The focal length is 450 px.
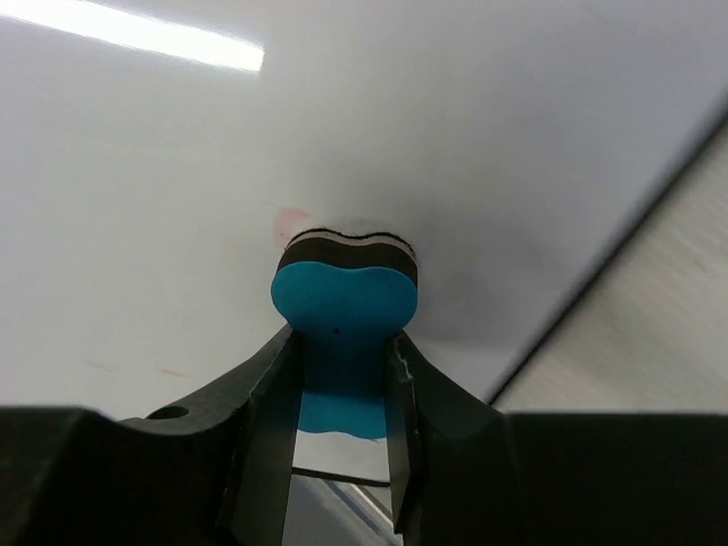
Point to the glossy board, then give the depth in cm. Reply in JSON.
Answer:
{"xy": [205, 159], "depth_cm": 13.1}

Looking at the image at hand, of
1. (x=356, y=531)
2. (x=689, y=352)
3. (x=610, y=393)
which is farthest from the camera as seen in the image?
(x=356, y=531)

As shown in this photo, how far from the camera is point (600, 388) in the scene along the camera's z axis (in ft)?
0.511

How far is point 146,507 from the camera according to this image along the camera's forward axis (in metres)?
0.045

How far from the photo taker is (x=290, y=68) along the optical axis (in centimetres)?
11.7

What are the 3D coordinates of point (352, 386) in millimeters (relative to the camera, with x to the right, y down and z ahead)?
(-4, 33, 137)

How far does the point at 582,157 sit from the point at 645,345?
63 mm

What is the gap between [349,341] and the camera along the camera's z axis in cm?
12.8

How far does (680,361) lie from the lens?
13.6cm

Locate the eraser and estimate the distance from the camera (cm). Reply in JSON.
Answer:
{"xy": [345, 298], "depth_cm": 12.2}

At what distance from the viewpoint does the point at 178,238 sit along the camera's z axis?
0.142 meters

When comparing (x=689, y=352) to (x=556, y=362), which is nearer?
(x=689, y=352)

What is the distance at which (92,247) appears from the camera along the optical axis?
0.149m

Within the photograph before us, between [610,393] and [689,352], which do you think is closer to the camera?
[689,352]

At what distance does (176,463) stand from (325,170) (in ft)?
0.303

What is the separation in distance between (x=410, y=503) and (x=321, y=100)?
101 mm

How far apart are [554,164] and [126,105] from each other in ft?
0.411

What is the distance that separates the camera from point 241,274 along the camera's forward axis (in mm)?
143

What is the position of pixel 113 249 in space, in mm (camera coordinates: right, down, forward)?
(-84, -10, 149)
